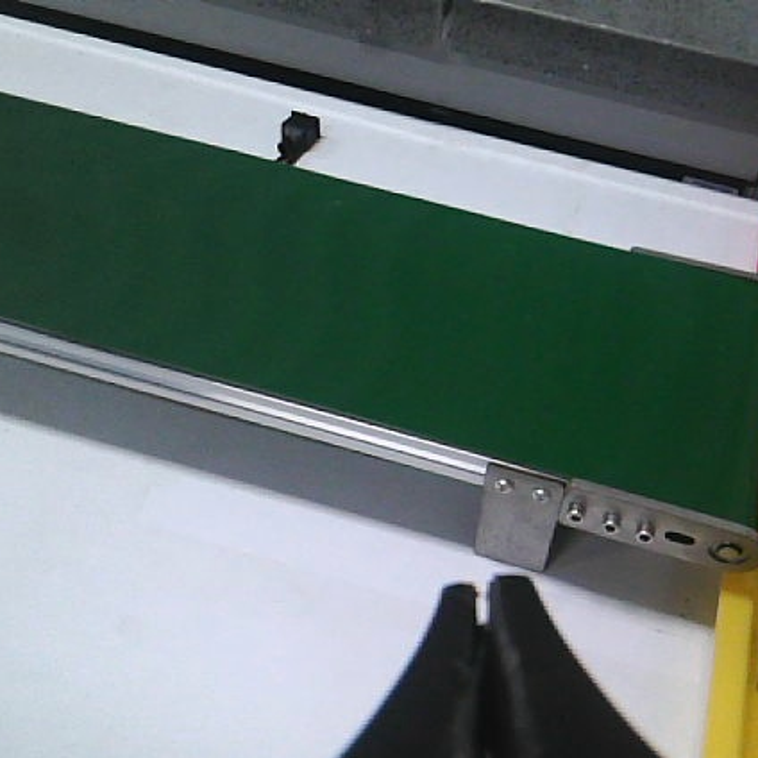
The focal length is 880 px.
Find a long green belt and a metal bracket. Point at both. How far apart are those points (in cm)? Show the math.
Long green belt: at (512, 358), depth ≈ 39.0 cm
Metal bracket: at (519, 499), depth ≈ 36.3 cm
Offset across the image ≈ 6.0 cm
Depth offset = 39.0 − 36.3 = 2.7 cm
Distance = √(offset across the image² + depth offset²) = √(6.0² + 2.7²) = 6.6 cm
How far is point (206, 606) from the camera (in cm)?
38.0
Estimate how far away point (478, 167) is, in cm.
59.4
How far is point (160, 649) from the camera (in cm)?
36.6
